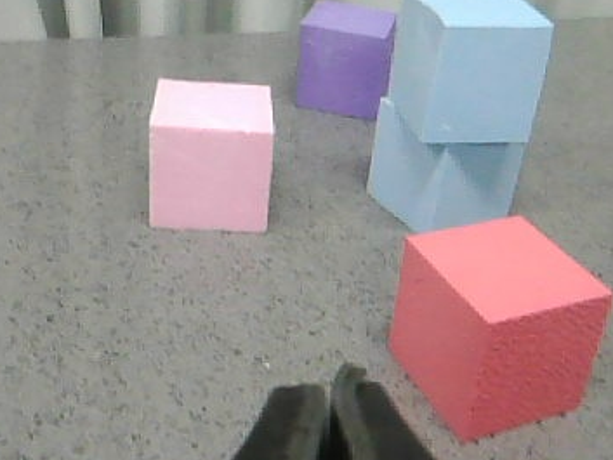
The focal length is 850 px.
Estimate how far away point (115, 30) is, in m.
0.712
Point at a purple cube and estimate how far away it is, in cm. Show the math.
Location: (346, 37)
Edge pixels: (337, 113), (350, 4)
Apparent size = √((350 − 337)² + (113 − 4)²) = 110 px
True size ≈ 7.8 cm
Distance = focal length × true size ÷ apparent size = 850 × 7.8 ÷ 110 = 60.3 cm
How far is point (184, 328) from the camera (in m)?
0.384
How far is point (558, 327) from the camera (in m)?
0.328
